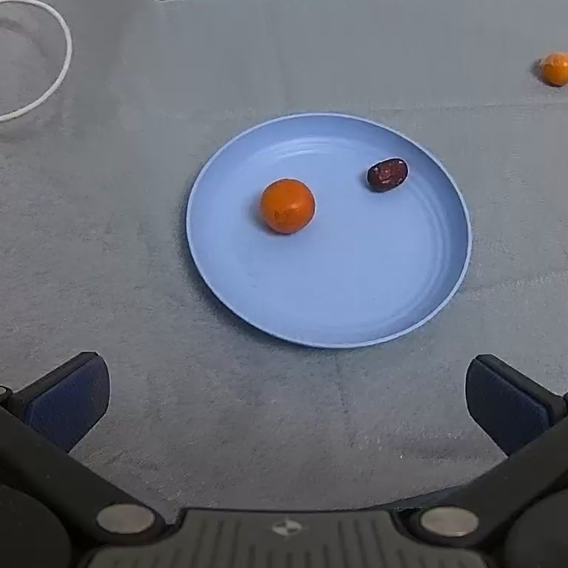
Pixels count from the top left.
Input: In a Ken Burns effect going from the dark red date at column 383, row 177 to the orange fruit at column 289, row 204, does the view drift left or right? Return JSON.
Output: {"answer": "left"}
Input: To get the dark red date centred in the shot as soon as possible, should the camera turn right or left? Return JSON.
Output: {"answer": "right"}
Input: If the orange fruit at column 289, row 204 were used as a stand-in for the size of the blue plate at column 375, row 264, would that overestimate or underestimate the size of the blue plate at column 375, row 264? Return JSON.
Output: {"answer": "underestimate"}
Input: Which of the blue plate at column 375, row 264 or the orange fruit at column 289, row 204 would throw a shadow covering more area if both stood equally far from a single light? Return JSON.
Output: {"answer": "the blue plate"}
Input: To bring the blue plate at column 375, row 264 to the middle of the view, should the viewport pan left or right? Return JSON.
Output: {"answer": "right"}
